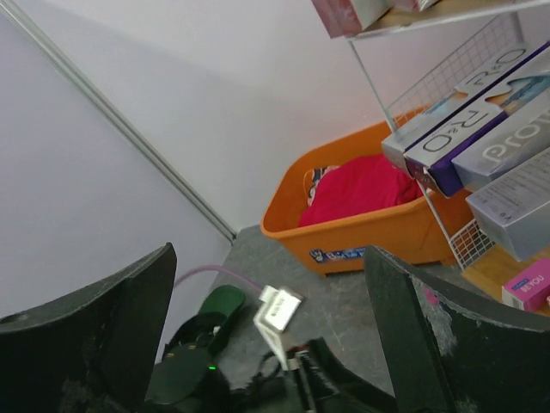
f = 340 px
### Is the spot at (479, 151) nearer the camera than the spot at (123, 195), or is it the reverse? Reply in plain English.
Between the spot at (479, 151) and the spot at (123, 195), the one closer to the camera is the spot at (479, 151).

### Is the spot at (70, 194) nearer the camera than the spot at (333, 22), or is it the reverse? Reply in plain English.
Between the spot at (70, 194) and the spot at (333, 22), the one closer to the camera is the spot at (333, 22).

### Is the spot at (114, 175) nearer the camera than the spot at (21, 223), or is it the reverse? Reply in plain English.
Between the spot at (114, 175) and the spot at (21, 223), the one closer to the camera is the spot at (21, 223).

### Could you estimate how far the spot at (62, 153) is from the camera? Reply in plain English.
In camera coordinates, the spot at (62, 153) has a depth of 838 millimeters.

